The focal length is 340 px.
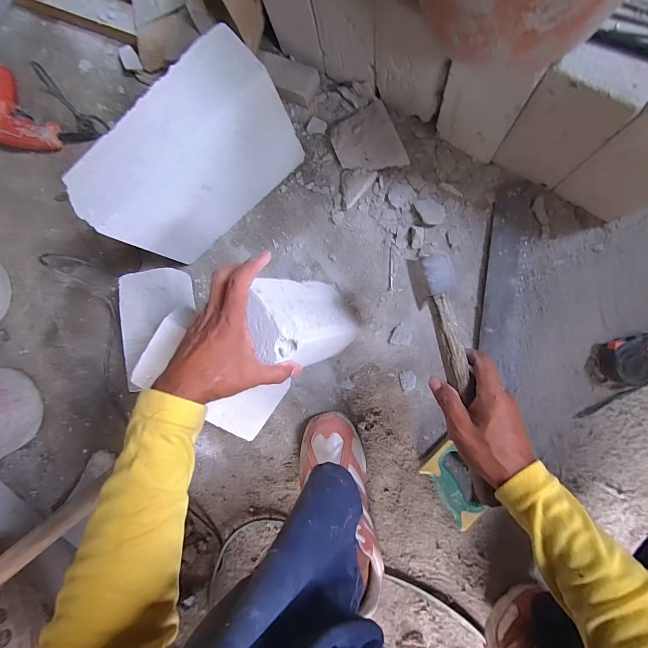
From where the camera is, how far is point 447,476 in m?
0.532

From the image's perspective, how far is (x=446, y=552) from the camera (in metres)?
0.549

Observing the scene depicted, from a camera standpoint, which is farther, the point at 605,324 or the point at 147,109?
the point at 605,324

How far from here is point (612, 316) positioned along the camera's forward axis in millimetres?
511

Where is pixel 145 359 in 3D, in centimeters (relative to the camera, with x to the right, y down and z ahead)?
(-24.0, 4.8, 45.2)

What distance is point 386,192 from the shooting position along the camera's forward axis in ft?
1.835

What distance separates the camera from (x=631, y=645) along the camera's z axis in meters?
0.253

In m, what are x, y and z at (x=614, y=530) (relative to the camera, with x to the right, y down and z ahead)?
(0.439, 0.311, 0.508)

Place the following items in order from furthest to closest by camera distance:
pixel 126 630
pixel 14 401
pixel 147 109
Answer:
pixel 14 401
pixel 147 109
pixel 126 630

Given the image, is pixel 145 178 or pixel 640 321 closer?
pixel 145 178

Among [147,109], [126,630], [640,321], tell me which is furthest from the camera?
[640,321]

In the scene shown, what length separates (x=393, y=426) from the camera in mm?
562

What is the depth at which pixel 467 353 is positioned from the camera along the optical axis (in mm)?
386

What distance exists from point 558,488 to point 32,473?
891 mm

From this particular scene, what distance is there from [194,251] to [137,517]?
43.8 centimetres

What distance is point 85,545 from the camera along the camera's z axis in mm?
285

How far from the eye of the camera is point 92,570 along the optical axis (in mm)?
269

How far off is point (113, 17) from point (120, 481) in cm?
80.5

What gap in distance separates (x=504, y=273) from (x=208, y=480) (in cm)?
61.9

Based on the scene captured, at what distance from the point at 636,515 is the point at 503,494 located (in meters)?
0.353

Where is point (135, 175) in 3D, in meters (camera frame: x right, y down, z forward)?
(-0.248, -0.195, 0.442)

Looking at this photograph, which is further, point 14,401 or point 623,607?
point 14,401

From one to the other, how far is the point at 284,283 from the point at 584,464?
1.729ft
